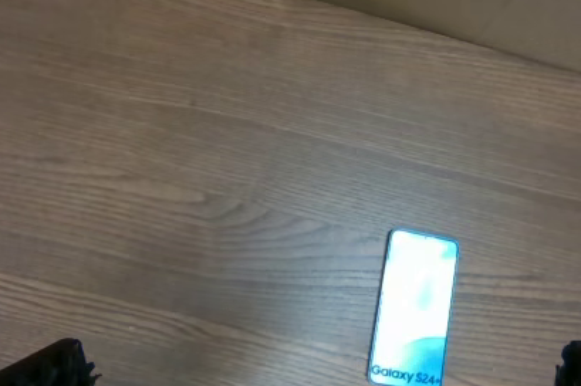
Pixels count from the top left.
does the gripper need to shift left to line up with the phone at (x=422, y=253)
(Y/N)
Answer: N.
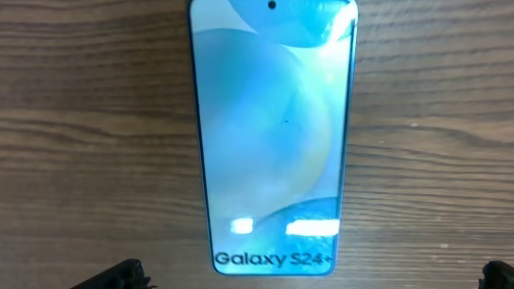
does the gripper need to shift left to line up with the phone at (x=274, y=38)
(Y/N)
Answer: Y.
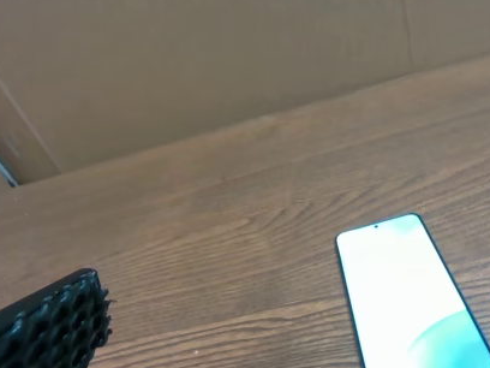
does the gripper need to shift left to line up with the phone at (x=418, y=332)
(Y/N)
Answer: N.
